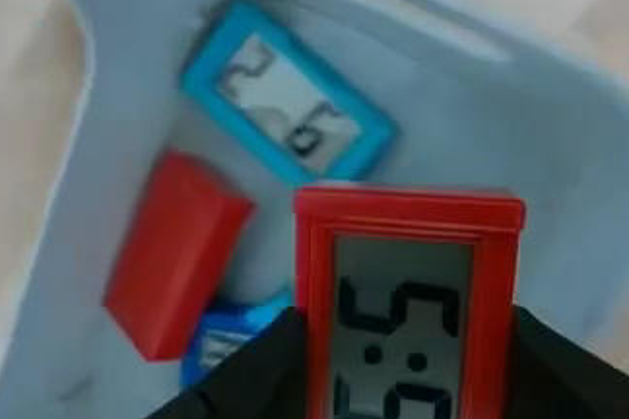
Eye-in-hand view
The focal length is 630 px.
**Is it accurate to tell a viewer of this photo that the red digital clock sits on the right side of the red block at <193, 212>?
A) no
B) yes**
B)

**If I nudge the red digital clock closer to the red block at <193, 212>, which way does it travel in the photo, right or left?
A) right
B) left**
B)

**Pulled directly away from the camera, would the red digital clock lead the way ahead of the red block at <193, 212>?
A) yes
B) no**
B)

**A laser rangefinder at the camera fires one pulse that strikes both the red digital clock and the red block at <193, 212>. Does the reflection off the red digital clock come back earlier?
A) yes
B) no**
A)

